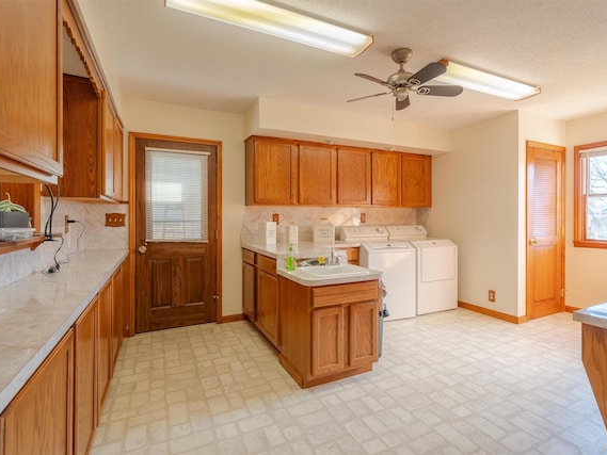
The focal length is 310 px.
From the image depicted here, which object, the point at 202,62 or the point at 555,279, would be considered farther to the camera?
the point at 555,279

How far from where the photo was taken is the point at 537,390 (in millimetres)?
2263

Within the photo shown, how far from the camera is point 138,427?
1.91 m

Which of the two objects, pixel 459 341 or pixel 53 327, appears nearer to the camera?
pixel 53 327

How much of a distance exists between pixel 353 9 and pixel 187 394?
9.28 feet

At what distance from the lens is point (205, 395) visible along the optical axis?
2.25 metres

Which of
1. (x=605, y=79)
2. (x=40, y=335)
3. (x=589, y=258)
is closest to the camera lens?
(x=40, y=335)

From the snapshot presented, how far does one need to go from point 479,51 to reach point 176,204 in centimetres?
329

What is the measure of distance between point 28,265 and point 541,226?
5.08m

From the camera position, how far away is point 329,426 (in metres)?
1.90

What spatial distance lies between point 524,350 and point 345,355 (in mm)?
1911

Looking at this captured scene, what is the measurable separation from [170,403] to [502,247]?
389cm

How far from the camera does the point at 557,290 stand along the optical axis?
4045 mm

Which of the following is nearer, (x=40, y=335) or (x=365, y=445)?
(x=40, y=335)

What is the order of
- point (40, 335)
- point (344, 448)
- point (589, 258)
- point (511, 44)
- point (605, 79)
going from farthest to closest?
1. point (589, 258)
2. point (605, 79)
3. point (511, 44)
4. point (344, 448)
5. point (40, 335)

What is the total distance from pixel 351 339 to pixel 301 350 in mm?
393

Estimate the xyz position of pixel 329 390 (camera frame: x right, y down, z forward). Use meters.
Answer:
(0.19, 1.22, 2.31)

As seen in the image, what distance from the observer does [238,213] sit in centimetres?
389

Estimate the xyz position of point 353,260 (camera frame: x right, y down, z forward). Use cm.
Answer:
(64, 42, 394)

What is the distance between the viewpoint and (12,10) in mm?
933

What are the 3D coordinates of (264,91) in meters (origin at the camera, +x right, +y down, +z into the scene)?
(-0.40, -1.38, 3.15)

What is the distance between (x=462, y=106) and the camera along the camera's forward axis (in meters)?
3.49

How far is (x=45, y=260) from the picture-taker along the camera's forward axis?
7.22ft
